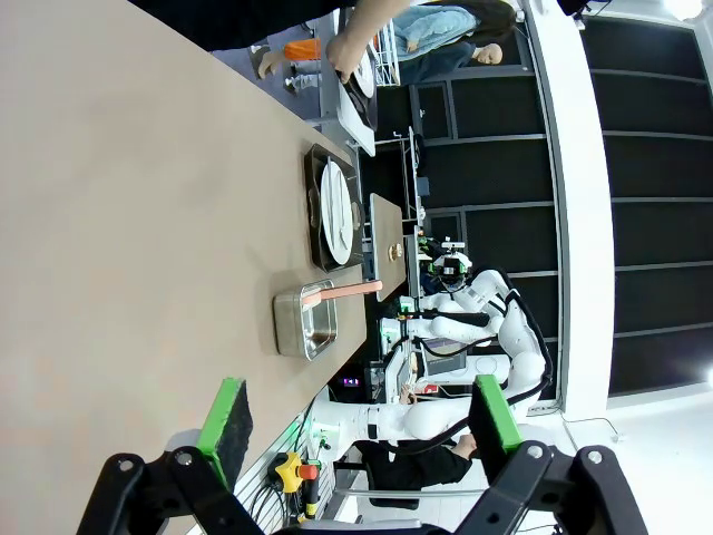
the tray at (314, 205) z distance from camera (m) ... 0.87
range to the table at (113, 223) (m) ... 0.33
distance from camera to the spot at pixel (451, 106) (m) ... 4.25
